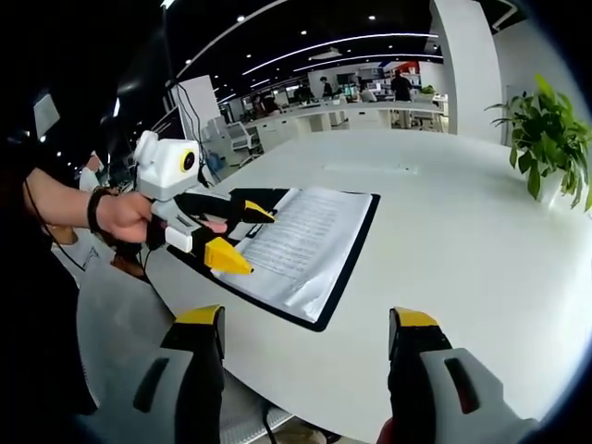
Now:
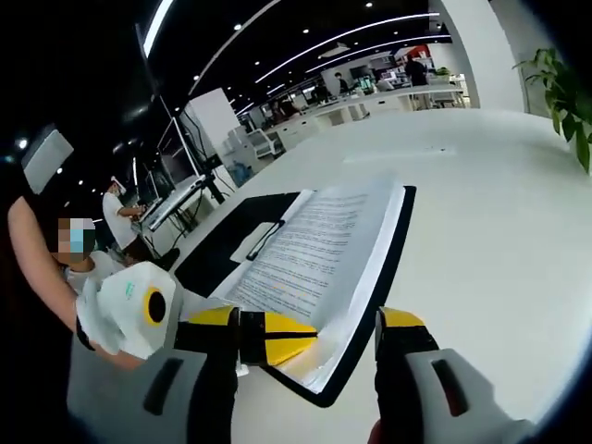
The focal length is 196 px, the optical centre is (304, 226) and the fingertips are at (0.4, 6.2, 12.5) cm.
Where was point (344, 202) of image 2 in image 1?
[326, 201]
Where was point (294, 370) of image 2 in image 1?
[295, 305]
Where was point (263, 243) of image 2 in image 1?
[260, 226]
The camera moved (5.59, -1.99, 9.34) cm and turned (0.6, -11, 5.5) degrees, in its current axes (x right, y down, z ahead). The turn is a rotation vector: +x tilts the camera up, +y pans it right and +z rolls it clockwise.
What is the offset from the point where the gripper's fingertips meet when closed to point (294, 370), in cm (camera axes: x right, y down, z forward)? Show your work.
Same point in image 1: (295, 305)
Lens distortion: too large to triangulate
Depth: about 13.4 cm
Right of the camera: about -0.8 cm
Down from the camera: about 12.3 cm
From the fingertips = (right, down, depth) - fingertips = (-0.8, 12.3, 13.4) - (0.4, 6.2, 12.5) = (-1.2, 6.1, 0.9) cm
Between the fingers? no
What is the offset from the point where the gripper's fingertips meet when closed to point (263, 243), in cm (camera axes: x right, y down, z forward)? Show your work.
Same point in image 1: (260, 226)
Lens distortion: small
Without the rotation = (260, 226) rotated by (-0.6, 11, -5.5) degrees = (299, 230)
Shift in x = 299 - 263 = 36 px
Pixels from centre = 299 - 304 = -5 px
Depth = (focal length * move right - pixels from centre * move ahead) / shift = (196 * 5.59 - (-5) * 9.34) / 36 = (1095.64 - (-46.7)) / 36 = 1142.34 / 36 = 31.7 cm
Right of the camera = (x - centre x) * depth / focal length = (263 - 304) * 31.7 / 196 = -6.6 cm
Down from the camera = (y - centre y) * depth / focal length = (243 - 226) * 31.7 / 196 = 2.7 cm
From the fingertips = (right, down, depth) - fingertips = (-6.6, 2.7, 31.7) - (0.4, 6.2, 12.5) = (-7.0, -3.5, 19.2) cm
Between the fingers? no
